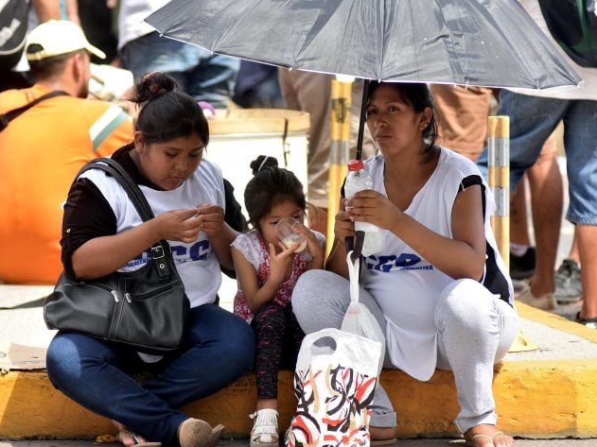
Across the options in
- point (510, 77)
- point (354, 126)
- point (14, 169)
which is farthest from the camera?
point (354, 126)

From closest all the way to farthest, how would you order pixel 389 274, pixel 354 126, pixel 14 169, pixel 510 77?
pixel 510 77
pixel 389 274
pixel 14 169
pixel 354 126

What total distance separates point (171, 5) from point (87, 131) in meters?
3.14

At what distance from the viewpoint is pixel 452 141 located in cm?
1359

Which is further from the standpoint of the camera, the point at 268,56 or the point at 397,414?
the point at 397,414

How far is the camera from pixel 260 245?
877cm

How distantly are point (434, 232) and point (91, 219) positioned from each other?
1106 millimetres

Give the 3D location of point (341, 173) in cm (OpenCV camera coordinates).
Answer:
(18, -21, 1067)

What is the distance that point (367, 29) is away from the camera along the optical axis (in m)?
7.21

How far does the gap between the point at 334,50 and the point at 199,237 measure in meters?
1.65

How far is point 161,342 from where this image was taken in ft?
26.7

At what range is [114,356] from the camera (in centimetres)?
826

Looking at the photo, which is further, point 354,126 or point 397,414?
point 354,126

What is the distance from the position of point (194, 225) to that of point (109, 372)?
542mm

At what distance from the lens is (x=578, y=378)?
8513 millimetres

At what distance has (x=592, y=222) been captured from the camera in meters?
11.0

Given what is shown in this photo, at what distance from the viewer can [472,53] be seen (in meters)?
7.20

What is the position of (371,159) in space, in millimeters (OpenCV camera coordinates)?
(252, -222, 8807)

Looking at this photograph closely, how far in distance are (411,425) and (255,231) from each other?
0.88 meters

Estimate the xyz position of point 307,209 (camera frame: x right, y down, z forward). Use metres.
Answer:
(0.03, -0.06, 10.27)

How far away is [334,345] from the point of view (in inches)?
311

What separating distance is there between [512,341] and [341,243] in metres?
0.66

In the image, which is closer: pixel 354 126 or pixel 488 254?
pixel 488 254
